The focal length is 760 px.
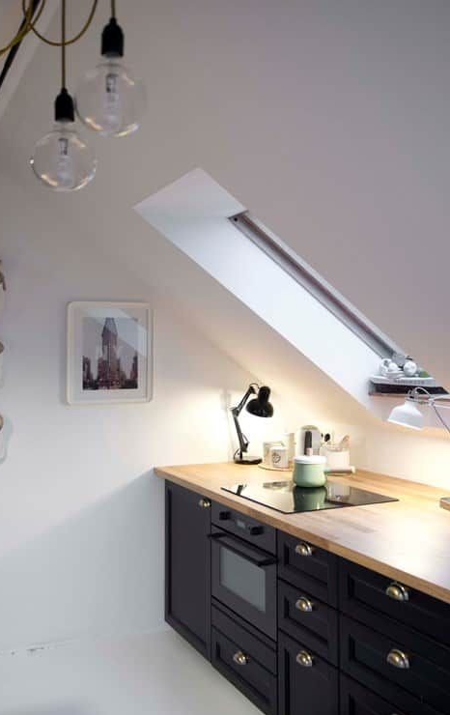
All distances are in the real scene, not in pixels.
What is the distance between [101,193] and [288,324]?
0.96m

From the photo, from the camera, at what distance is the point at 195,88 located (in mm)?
2098

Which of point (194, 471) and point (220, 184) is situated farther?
point (194, 471)

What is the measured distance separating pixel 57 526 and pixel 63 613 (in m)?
0.43

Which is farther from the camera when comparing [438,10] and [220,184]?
[220,184]

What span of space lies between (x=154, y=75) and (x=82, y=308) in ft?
5.66

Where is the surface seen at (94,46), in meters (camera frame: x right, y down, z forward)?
(-0.36, -0.85, 2.14)

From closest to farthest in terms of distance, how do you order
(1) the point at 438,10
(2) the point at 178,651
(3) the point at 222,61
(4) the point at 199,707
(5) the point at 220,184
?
(1) the point at 438,10
(3) the point at 222,61
(5) the point at 220,184
(4) the point at 199,707
(2) the point at 178,651

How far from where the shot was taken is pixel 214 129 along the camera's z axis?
2.24 metres

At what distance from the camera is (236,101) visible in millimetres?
2053

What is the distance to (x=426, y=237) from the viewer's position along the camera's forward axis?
2.06 m

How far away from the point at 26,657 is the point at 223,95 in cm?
273

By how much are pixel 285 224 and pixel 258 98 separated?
563mm

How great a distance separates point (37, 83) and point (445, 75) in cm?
144

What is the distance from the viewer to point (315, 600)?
8.02ft

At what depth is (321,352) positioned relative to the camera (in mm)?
3332

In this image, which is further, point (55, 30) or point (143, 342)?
point (143, 342)

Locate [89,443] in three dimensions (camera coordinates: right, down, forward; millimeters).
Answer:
(-671, 424, 3749)

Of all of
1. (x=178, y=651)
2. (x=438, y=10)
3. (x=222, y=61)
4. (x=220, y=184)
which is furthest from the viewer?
(x=178, y=651)

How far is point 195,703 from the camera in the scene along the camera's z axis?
303cm

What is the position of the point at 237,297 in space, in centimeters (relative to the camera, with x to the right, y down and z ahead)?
(5, -26, 328)

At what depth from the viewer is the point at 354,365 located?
3391mm

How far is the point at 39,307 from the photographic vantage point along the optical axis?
363 cm
